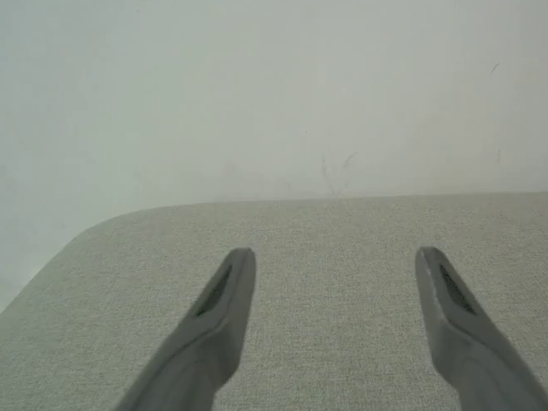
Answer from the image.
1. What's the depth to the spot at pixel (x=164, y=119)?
62.5 centimetres
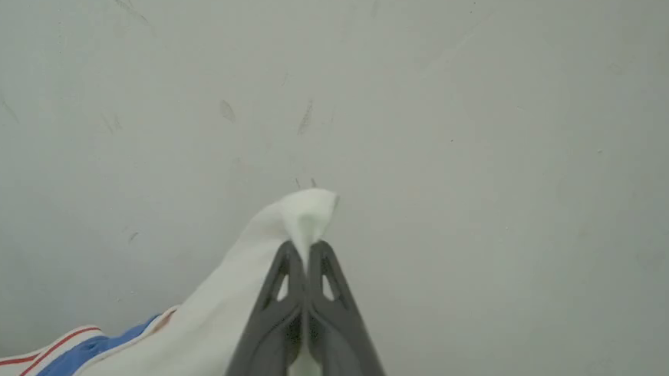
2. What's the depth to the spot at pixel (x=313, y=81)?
29.3 centimetres
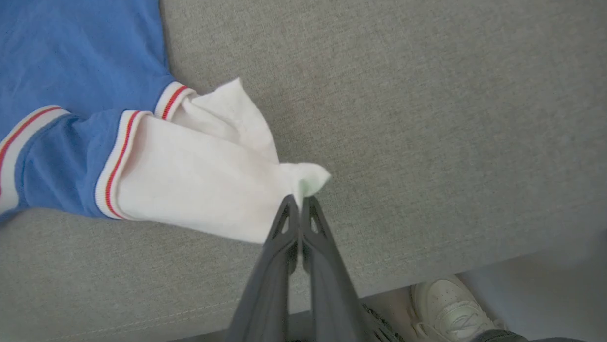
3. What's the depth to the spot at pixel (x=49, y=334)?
18.5 centimetres
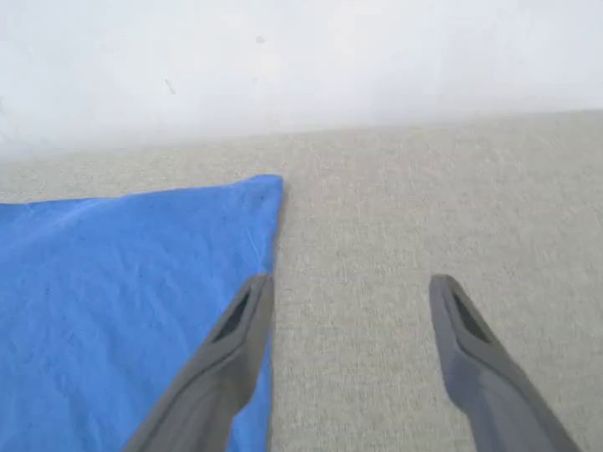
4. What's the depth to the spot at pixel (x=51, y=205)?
39.7 centimetres
